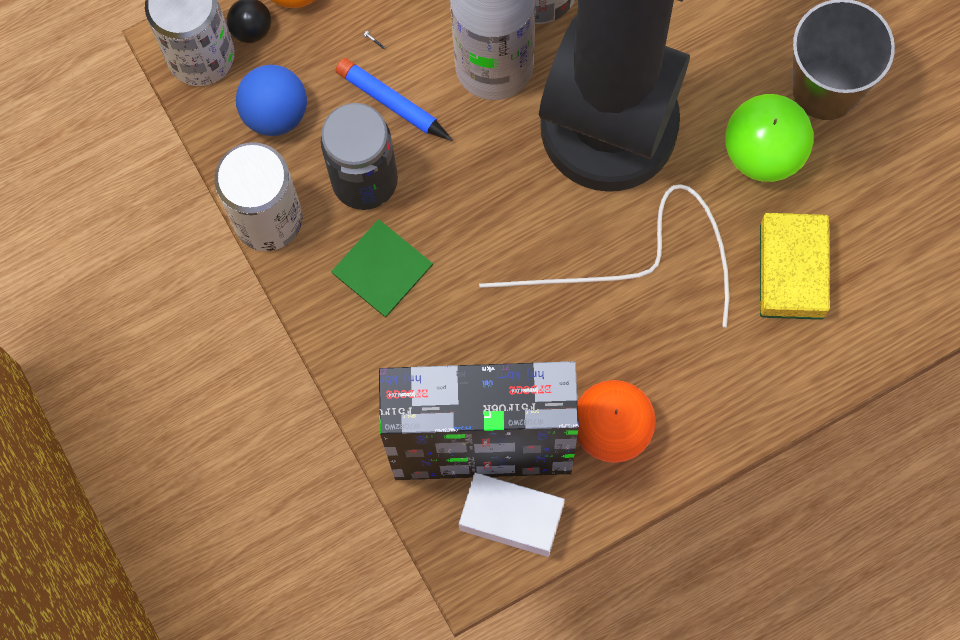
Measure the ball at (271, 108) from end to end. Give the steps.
Physical size ≈ 6.5 cm
Edges: (271, 65), (271, 135)
Apparent size = 135 − 65 = 70 px
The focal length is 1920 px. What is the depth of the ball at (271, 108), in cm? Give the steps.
Distance from the camera = focal length × physical size ÷ apparent size = 1920 × 6.5 ÷ 70 = 178.3 cm
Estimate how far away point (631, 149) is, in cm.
171.8
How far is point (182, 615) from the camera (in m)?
2.48
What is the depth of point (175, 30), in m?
1.73
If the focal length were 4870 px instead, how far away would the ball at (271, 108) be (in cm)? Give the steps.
Distance from the camera = focal length × physical size ÷ apparent size = 4870 × 6.5 ÷ 70 = 452.2 cm
